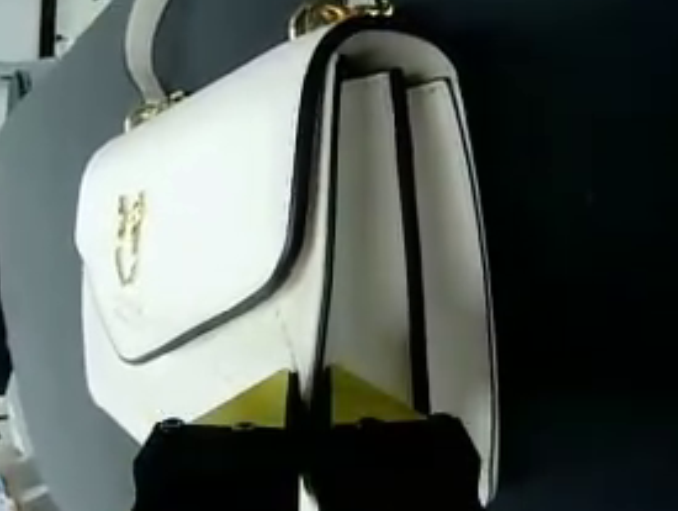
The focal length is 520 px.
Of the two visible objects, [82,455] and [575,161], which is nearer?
[575,161]

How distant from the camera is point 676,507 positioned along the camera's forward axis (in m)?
0.11

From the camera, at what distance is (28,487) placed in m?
2.59

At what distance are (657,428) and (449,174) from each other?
9.1cm

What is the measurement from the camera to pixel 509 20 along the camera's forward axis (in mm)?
130

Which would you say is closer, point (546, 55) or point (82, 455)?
point (546, 55)

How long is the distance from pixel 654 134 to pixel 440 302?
70 mm

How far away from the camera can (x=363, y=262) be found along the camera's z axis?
130 millimetres

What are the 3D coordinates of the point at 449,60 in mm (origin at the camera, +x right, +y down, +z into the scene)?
(31, -53, 134)

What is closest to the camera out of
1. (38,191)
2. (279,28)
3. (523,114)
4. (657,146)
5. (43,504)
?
(657,146)

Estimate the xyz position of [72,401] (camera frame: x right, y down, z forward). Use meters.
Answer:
(-0.292, 0.174, 0.517)

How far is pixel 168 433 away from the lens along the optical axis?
83mm

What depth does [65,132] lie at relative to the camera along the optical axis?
425mm

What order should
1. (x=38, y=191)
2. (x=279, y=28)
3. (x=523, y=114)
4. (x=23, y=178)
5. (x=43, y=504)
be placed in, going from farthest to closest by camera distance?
1. (x=43, y=504)
2. (x=23, y=178)
3. (x=38, y=191)
4. (x=279, y=28)
5. (x=523, y=114)

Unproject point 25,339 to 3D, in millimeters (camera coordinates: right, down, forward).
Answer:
(-477, 147, 697)

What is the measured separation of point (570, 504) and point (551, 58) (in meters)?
0.13

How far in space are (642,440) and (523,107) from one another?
0.322 ft

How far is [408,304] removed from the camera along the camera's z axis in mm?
134

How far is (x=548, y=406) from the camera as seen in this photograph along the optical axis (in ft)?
0.46

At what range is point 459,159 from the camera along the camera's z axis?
13.5cm

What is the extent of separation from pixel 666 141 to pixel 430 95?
0.07 metres

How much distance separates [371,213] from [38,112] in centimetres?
54.1

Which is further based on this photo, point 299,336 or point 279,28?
point 279,28
